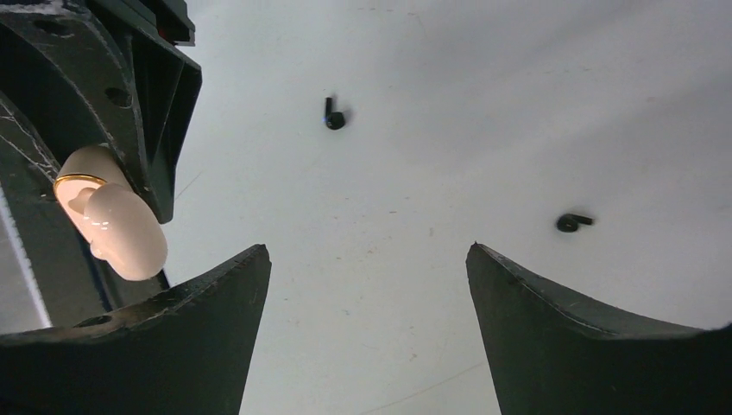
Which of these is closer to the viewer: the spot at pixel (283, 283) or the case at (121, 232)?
The case at (121, 232)
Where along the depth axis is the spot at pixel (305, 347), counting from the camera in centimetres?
Approx. 33.3 cm
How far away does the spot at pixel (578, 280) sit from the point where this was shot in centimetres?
Approx. 30.9 cm
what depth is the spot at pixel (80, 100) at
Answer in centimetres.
Approx. 14.0 cm
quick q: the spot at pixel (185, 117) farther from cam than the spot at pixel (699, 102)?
Nope
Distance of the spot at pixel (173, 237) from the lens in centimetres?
Approx. 34.8 cm
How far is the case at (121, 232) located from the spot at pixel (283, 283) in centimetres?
Approx. 20.3 cm
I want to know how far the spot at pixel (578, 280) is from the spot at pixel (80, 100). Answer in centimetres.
Approx. 34.7 cm
